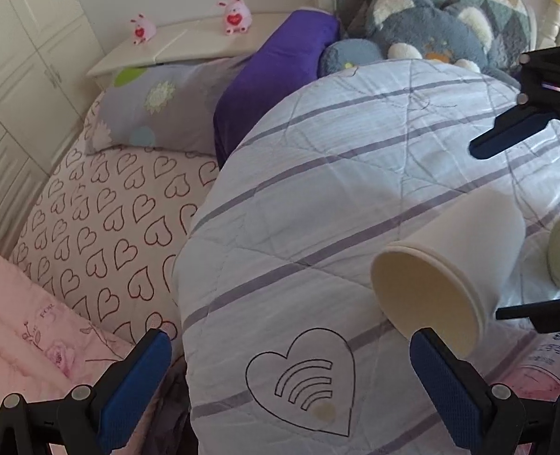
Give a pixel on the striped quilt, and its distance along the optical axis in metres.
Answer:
[342, 202], 0.204 metres

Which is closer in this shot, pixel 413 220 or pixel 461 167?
pixel 413 220

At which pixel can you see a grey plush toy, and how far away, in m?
[426, 29], 0.579 m

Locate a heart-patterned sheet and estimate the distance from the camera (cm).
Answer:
(108, 221), 78.0 cm

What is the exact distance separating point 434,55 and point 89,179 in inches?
46.96

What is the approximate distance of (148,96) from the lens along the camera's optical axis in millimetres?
841

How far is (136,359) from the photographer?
0.079 m

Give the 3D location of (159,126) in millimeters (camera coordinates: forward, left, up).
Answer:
(839, 388, 332)

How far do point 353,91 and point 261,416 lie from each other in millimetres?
297

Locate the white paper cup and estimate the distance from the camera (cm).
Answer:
[450, 268], 10.4 cm

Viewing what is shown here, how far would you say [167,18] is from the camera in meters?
1.097

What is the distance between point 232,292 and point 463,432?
151 mm

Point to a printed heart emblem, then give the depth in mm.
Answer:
(302, 387), 147 mm

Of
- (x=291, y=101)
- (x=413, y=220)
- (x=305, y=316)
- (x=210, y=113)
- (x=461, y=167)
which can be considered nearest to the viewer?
(x=305, y=316)

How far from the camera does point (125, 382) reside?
2.72 inches

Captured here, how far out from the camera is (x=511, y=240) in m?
0.122

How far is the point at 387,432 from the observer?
127mm

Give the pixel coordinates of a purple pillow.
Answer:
(276, 76)

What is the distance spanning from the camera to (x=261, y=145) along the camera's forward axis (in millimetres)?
246

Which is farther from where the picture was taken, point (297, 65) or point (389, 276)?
point (297, 65)

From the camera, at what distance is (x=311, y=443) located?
130mm

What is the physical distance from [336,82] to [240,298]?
0.808 ft

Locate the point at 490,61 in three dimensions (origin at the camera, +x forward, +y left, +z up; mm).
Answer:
(575, -608, 507)
